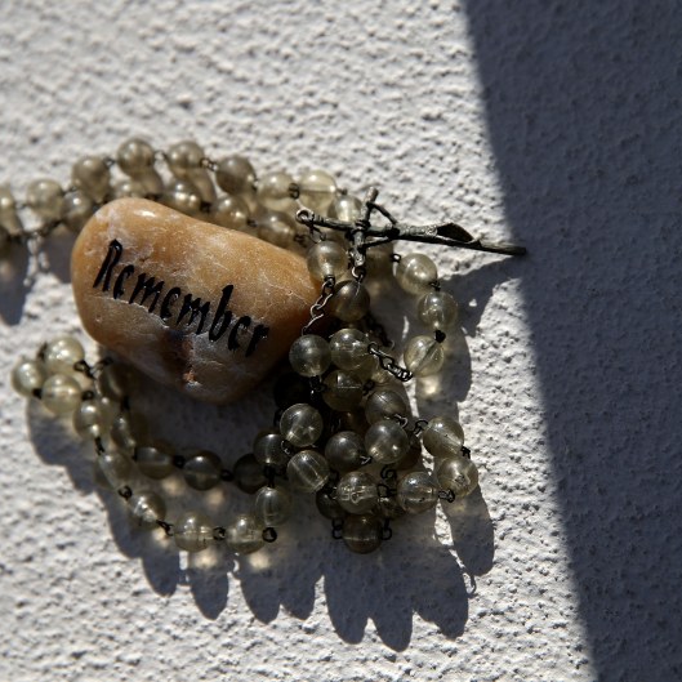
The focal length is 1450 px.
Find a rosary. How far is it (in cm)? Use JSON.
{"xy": [237, 329], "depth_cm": 28.3}
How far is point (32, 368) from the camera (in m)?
0.31
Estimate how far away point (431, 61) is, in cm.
30.6
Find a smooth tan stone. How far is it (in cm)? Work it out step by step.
Position in the image: (187, 297)
Endpoints: (74, 250), (293, 338)
Size in the image = sqrt((293 - 74)^2 + (338 - 250)^2) = 236 px
True size: about 4.7 cm
Depth = focal length * true size / size in the image = 1450 * 4.7 / 236 = 28.9 cm
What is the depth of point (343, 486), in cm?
27.9
